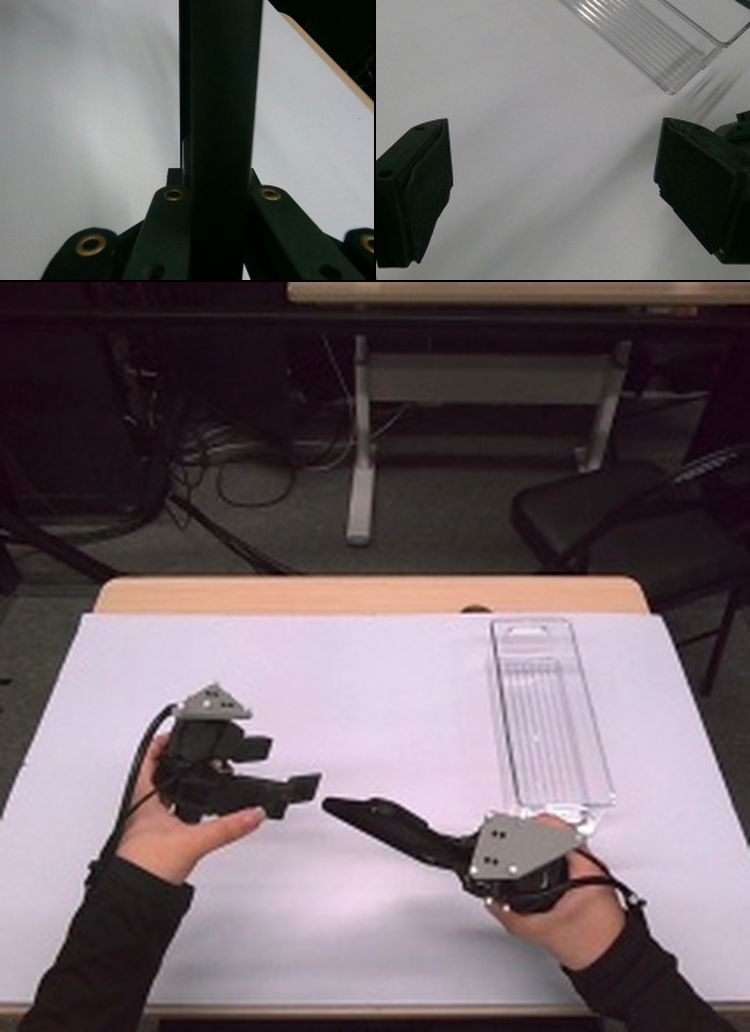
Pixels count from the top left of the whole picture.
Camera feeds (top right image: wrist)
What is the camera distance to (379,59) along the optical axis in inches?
9.76

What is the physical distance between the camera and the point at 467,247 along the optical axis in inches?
7.87

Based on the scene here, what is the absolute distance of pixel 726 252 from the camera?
0.081 meters

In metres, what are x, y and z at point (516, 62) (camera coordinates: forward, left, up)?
(0.291, 0.045, 0.075)

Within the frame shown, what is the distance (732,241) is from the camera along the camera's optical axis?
0.261ft

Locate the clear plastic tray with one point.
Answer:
[659,27]

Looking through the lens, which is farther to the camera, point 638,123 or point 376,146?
point 638,123

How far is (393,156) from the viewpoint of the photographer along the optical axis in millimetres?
74

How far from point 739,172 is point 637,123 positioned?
0.224 metres

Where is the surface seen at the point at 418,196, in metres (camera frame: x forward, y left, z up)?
(0.074, 0.037, -0.014)

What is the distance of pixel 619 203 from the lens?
0.820 feet

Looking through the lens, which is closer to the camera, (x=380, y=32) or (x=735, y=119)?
(x=380, y=32)

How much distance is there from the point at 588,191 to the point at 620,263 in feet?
0.190

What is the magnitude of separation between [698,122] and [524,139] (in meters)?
0.183

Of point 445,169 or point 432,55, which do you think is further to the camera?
point 432,55

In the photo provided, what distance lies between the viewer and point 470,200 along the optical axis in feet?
0.705

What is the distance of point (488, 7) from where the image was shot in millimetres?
316

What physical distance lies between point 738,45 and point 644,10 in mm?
129
